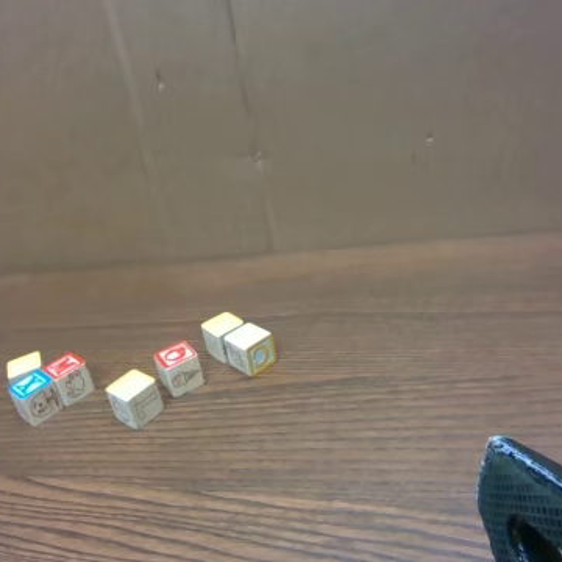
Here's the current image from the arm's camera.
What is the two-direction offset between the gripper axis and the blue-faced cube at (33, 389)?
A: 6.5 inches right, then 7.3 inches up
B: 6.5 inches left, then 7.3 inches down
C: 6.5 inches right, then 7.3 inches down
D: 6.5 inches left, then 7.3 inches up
B
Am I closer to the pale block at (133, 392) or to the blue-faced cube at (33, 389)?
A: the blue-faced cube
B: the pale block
B
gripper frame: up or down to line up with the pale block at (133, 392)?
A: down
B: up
A
